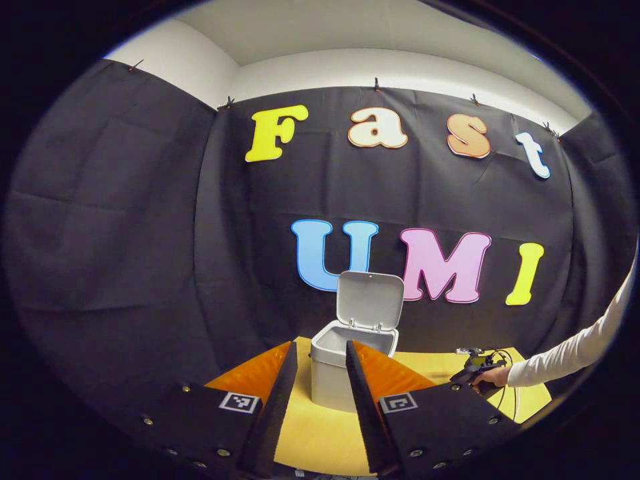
(1) Say whether point x=277, y=114 is located less than 120 cm from the camera that shot this. (yes/no)
Solution: Yes
(2) Estimate the true distance between point x=405, y=200 and point x=418, y=354.
Solution: ~75.8 cm
(3) Depth reading at point x=423, y=191?
Solution: ~69.3 cm
(4) Checking: how far is point x=318, y=248 from my camera right now?
Solution: ~80.4 cm
(5) How far back from the lens is point x=343, y=315?
Solution: ~59.7 cm
